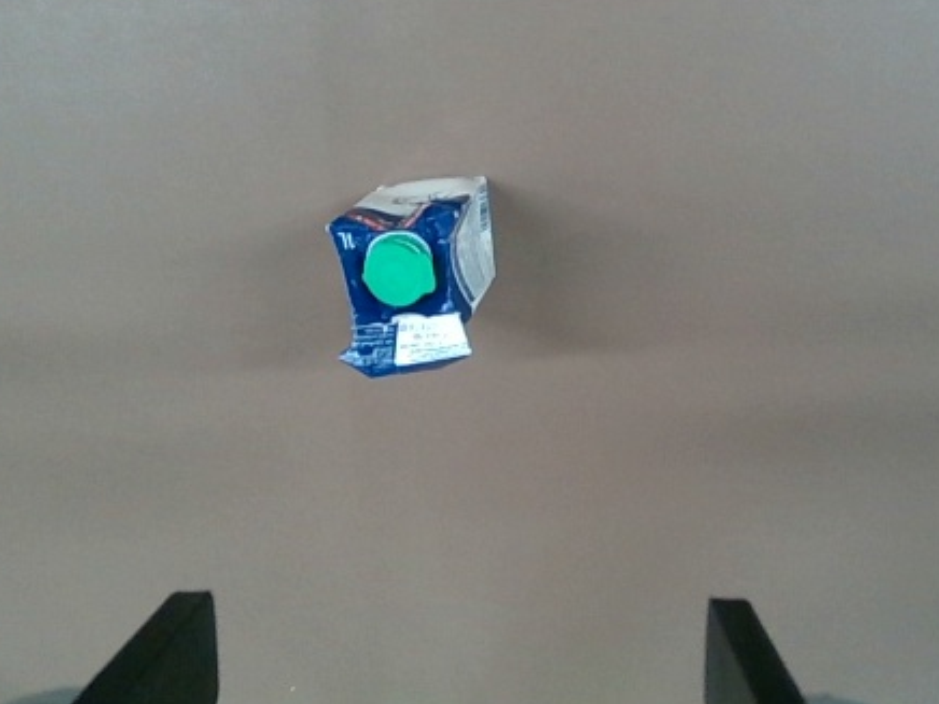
The real-world width of the green cap located at x=397, y=274 is close to 1.3 inches.
